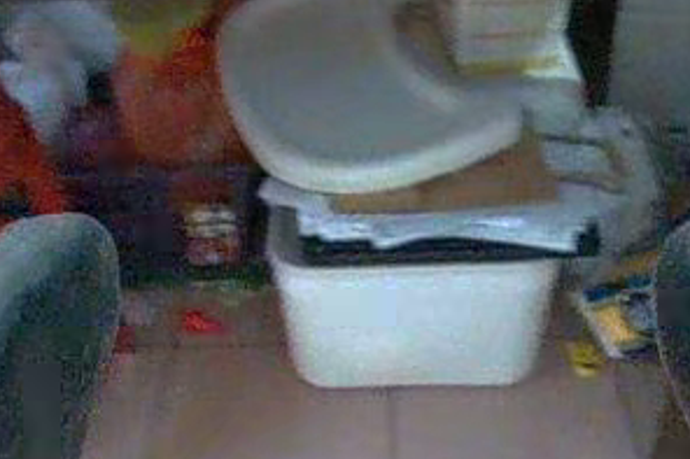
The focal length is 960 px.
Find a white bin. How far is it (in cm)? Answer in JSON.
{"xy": [376, 325], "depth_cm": 105.1}
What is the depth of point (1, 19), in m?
1.156
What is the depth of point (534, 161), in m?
1.032
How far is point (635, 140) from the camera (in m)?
1.164
